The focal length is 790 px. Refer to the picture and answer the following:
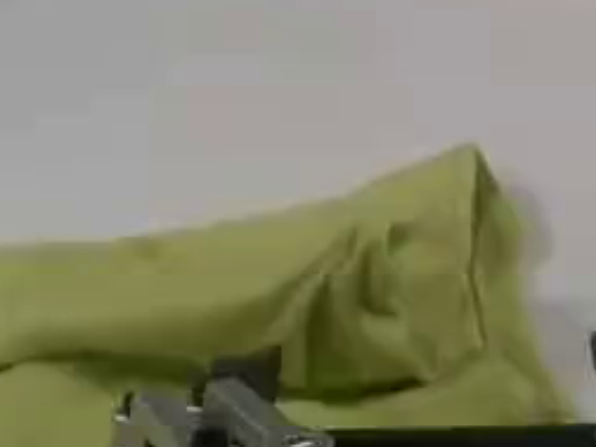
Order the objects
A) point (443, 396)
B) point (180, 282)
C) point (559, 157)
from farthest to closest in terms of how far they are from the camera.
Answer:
1. point (559, 157)
2. point (180, 282)
3. point (443, 396)

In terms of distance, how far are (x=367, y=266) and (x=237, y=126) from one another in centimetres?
15.5

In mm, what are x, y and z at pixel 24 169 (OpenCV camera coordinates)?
(-132, -27, 409)

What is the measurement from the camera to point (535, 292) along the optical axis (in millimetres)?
291

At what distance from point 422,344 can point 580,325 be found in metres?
0.06

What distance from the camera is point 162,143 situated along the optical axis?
414 mm

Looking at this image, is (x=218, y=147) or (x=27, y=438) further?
(x=218, y=147)

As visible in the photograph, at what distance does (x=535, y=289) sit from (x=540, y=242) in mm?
29

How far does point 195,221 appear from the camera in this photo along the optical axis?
0.36 meters

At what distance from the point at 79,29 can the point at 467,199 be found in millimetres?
341

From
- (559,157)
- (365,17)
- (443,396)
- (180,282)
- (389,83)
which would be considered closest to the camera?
(443,396)

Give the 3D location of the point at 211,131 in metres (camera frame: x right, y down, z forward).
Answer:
(-0.044, -0.048, 0.421)

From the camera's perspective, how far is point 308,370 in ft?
0.91

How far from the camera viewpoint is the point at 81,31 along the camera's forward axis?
0.55m

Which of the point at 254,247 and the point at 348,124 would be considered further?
the point at 348,124

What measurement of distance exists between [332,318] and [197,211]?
10.8 centimetres

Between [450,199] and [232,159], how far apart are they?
0.403ft

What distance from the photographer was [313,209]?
33.9 centimetres

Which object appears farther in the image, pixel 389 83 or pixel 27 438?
pixel 389 83

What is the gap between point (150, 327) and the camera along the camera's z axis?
284 mm

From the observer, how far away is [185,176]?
387 mm

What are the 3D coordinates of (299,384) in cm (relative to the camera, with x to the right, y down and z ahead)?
(0.1, 5.5, 27.5)

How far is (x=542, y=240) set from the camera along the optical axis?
31.6cm
